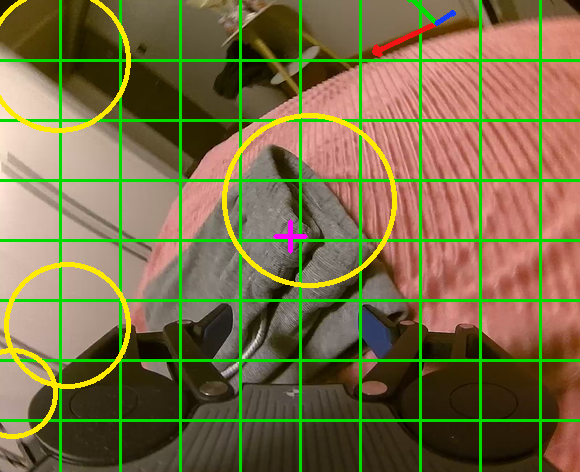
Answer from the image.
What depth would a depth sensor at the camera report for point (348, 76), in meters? 0.41
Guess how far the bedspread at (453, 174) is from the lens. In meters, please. 0.19
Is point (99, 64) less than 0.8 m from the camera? no
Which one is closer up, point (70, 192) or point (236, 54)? point (70, 192)
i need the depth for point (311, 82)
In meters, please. 1.68
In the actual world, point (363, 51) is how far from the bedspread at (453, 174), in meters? 2.00
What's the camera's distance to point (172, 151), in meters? 2.84
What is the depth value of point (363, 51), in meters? 1.61
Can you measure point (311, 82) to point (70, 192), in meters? 1.70
